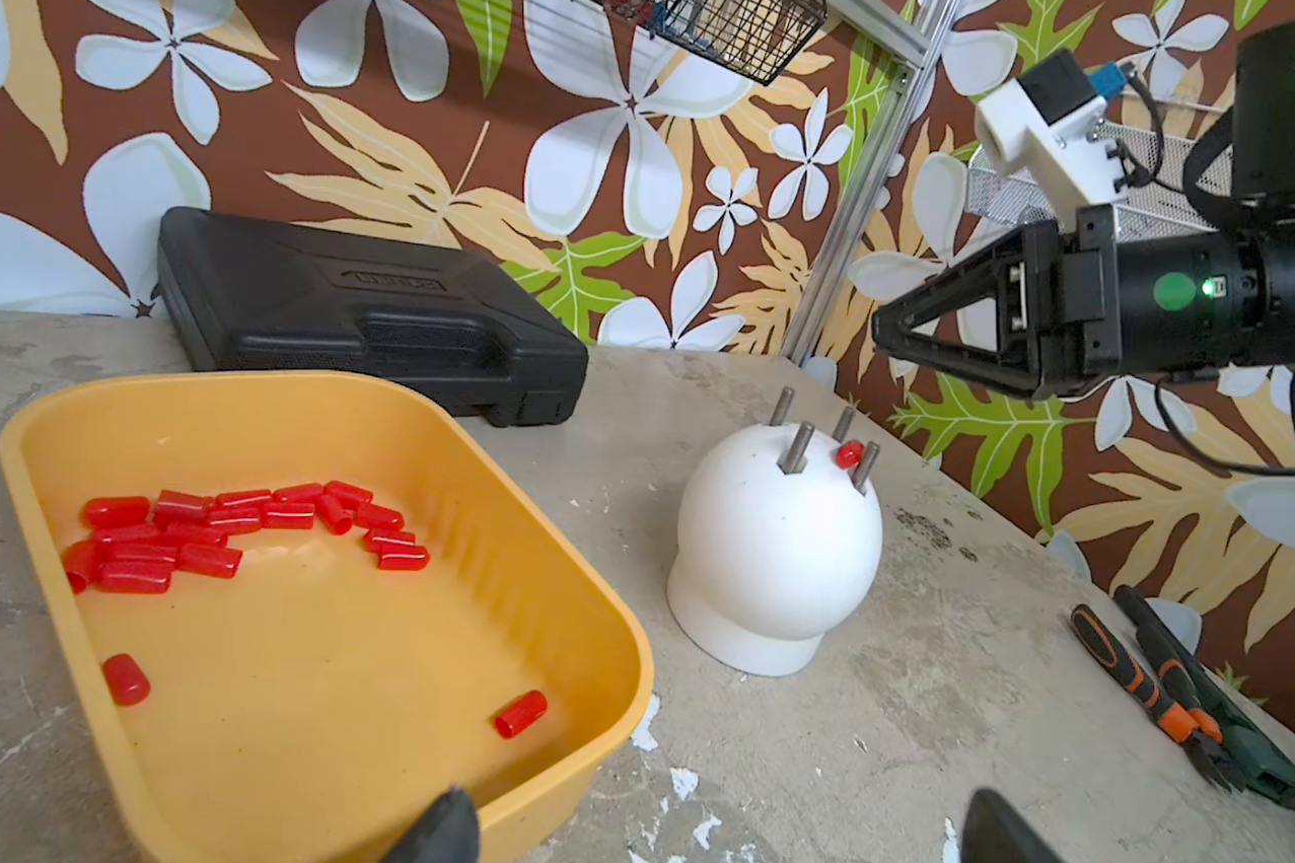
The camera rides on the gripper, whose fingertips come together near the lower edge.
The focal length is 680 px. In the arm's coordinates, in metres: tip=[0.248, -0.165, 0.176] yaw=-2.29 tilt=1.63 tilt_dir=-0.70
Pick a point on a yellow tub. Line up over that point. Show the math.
Yellow tub: at (332, 672)
Going straight down, the gripper lands: below the picture
Offset right in the picture ≈ -0.114 m
Offset up in the picture ≈ 0.156 m
Picture right, in the arm's axes = (cos(yaw), sin(yaw)) = (cos(-2.29), sin(-2.29)) = (-0.659, -0.752)
Picture up, in the arm's axes = (-sin(yaw), cos(yaw)) = (0.752, -0.659)
Move = offset right * picture right + offset up * picture up = -0.114 * (-0.659, -0.752) + 0.156 * (0.752, -0.659) = (0.192, -0.017) m
Target = tip + move = (0.248, -0.165) + (0.192, -0.017) = (0.440, -0.182) m
Distance to move = sqrt(0.192^2 + (-0.017)^2) = 0.193 m
Already lined up (within 0.02 m)? 0.193 >= 0.02, so no
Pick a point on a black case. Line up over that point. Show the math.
Black case: at (284, 296)
Going straight down, the gripper lands: below the picture
Offset right in the picture ≈ -0.241 m
Offset up in the picture ≈ 0.331 m
Picture right, in the arm's axes = (cos(yaw), sin(yaw)) = (cos(-2.29), sin(-2.29)) = (-0.659, -0.752)
Picture up, in the arm's axes = (-sin(yaw), cos(yaw)) = (0.752, -0.659)
Move = offset right * picture right + offset up * picture up = -0.241 * (-0.659, -0.752) + 0.331 * (0.752, -0.659) = (0.408, -0.037) m
Target = tip + move = (0.248, -0.165) + (0.408, -0.037) = (0.656, -0.202) m
Distance to move = sqrt(0.408^2 + (-0.037)^2) = 0.410 m
Already lined up (within 0.02 m)? 0.410 >= 0.02, so no
